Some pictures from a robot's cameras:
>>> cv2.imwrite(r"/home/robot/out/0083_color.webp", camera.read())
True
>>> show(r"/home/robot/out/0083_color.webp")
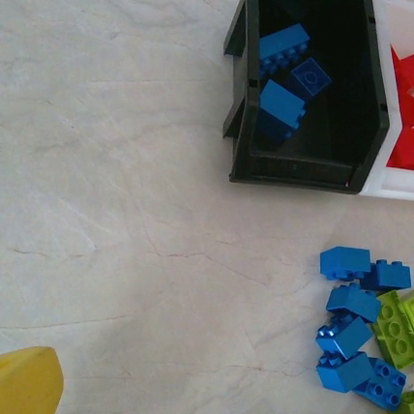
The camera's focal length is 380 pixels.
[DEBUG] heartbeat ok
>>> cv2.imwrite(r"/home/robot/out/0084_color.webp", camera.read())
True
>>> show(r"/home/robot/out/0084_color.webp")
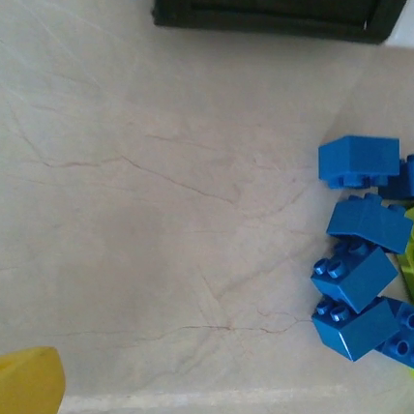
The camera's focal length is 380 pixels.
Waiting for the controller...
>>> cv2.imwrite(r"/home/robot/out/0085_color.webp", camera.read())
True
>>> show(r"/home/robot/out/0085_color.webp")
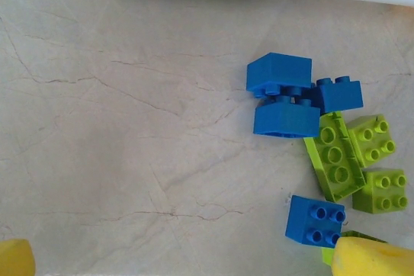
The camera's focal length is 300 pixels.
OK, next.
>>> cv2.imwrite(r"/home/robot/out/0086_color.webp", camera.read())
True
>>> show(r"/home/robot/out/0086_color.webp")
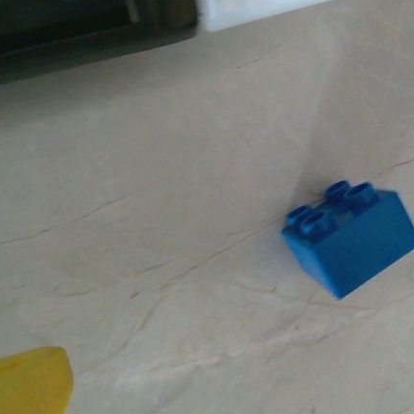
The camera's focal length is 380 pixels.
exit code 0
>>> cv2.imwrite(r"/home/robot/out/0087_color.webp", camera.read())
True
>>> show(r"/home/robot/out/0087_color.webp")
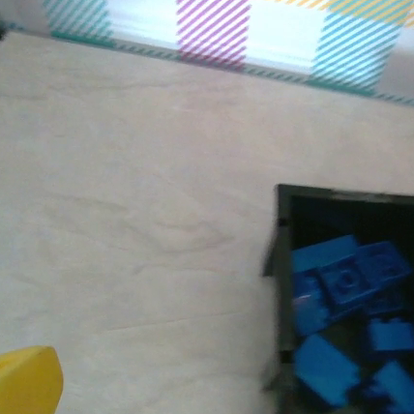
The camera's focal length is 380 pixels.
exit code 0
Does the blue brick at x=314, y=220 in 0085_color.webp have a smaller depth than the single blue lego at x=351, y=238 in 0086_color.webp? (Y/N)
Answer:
N
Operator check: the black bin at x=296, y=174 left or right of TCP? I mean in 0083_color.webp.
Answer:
right
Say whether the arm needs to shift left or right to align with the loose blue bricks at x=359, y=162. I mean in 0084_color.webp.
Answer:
right
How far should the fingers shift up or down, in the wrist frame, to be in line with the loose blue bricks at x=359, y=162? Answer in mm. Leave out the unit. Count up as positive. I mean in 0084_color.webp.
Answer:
16
